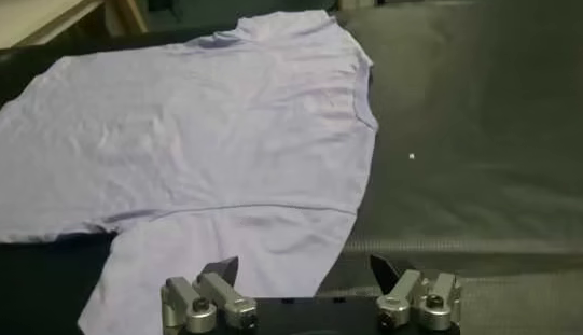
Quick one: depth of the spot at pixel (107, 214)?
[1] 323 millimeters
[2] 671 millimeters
1
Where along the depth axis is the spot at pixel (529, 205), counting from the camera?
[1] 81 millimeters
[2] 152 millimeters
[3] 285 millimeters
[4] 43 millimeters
3
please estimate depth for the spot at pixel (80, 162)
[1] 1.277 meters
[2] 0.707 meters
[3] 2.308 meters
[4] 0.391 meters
4
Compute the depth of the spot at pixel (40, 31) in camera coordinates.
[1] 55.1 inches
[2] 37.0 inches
2
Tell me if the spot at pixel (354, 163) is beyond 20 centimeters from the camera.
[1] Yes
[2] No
1
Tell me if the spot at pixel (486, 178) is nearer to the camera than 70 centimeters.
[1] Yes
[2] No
1
